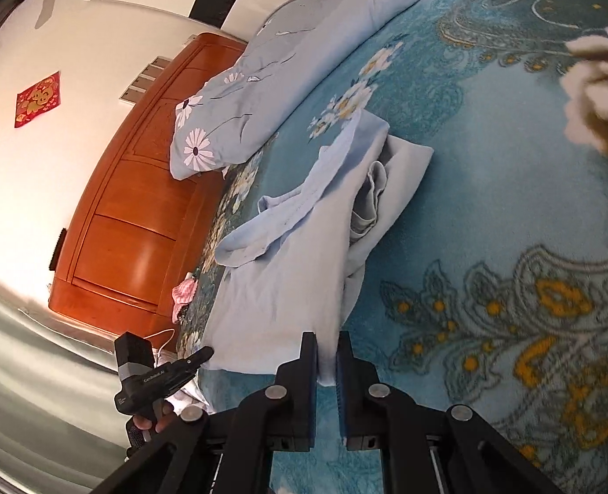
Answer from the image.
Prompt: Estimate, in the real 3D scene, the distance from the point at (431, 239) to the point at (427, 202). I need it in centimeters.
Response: 2.8

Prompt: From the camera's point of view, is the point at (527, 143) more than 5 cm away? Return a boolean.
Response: True

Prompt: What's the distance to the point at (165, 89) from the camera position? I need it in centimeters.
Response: 107.6

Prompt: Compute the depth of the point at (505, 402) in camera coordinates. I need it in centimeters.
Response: 7.6

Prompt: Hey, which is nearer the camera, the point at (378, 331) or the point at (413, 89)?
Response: point at (378, 331)

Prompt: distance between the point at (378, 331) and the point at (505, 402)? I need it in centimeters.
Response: 9.3

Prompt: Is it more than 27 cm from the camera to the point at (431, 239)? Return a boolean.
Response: False

